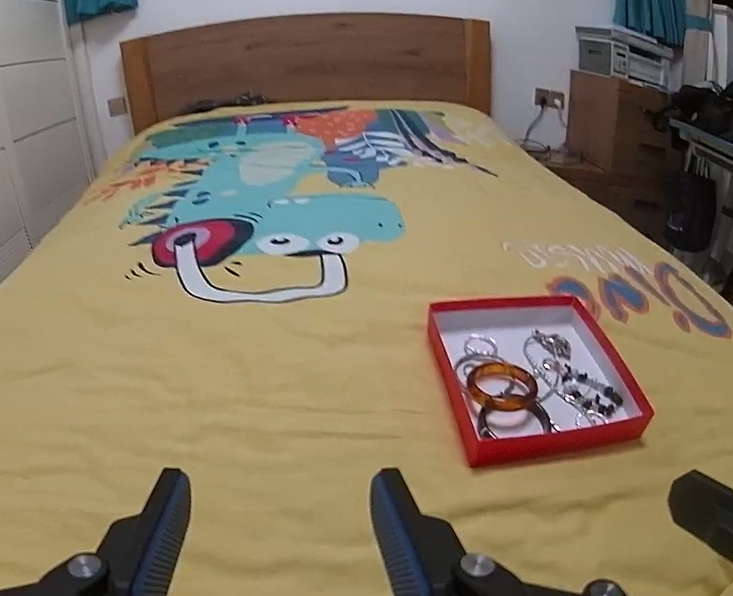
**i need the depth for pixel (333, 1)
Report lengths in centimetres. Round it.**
164 centimetres

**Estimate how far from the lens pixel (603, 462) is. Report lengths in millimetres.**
373 millimetres

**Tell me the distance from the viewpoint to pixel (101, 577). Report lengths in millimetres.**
60 millimetres

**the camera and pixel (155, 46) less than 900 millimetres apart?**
Nope

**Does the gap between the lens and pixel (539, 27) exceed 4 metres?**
Nope

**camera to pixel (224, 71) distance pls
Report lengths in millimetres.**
1687 millimetres

